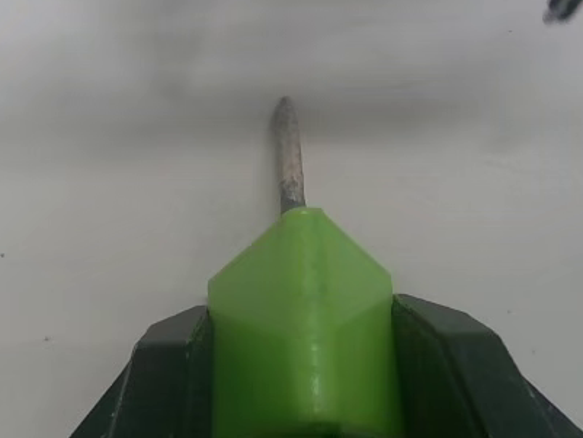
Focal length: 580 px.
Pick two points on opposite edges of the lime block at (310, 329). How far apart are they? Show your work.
Actual size: about 2.8 cm
Endpoints: (214, 333), (389, 326)
Size in pixels = sqrt((389 - 214)^2 + (333 - 326)^2) = 175 px
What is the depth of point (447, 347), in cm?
7.3
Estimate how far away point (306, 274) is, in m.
0.081
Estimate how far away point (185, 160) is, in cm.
12.2
